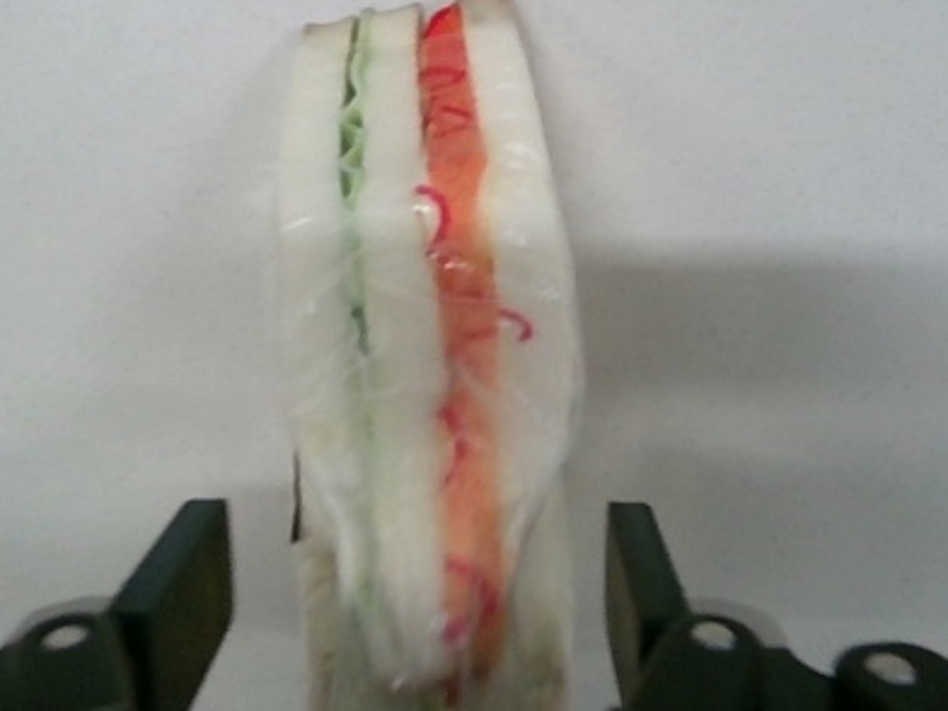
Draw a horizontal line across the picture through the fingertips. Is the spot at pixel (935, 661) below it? yes
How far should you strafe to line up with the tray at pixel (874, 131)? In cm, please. right by 9.9 centimeters
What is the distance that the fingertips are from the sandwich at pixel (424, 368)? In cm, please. 3.4 centimeters
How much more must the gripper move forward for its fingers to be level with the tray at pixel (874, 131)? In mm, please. 60 millimeters
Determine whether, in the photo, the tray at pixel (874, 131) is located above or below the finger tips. above
